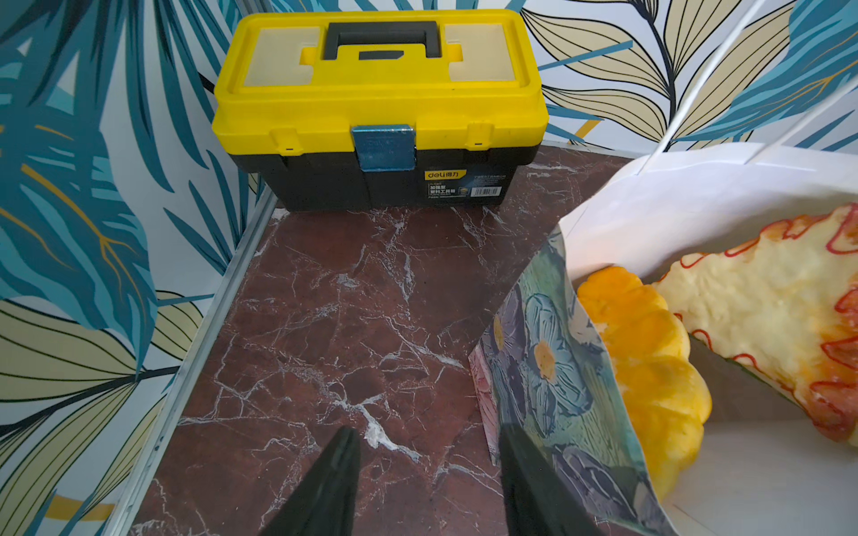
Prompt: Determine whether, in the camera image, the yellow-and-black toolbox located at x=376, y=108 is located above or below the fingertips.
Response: Above

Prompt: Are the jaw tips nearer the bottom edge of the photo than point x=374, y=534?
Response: No

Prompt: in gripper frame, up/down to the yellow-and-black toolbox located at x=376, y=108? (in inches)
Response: Up 3.3 inches

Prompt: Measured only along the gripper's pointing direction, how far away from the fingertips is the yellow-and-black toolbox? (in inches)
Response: 10.9 inches

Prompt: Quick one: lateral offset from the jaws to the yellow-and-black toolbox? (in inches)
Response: Left 2.1 inches

